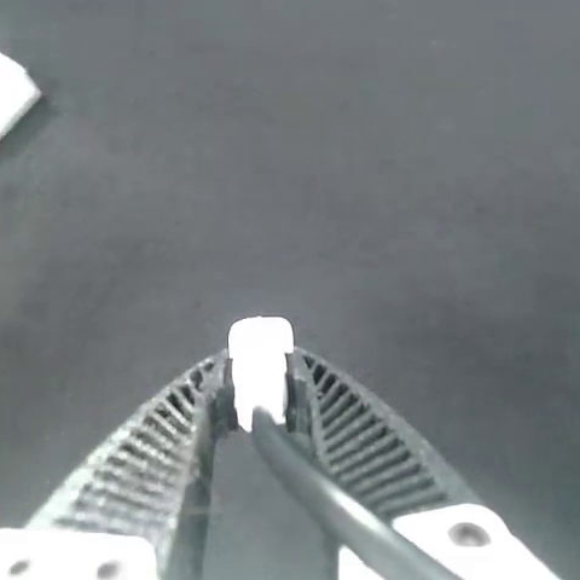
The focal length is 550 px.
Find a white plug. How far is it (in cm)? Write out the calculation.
Pixel: (260, 346)
Edge pixels: (231, 373), (285, 373)
Size in pixels = 285 - 231 = 54 px
Physical size ≈ 1.2 cm
Distance from the camera = focal length × physical size / size in pixels = 550 × 1.2 / 54 = 12.2 cm
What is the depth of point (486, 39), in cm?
28.6
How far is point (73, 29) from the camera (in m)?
0.28
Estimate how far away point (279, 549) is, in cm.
20.6
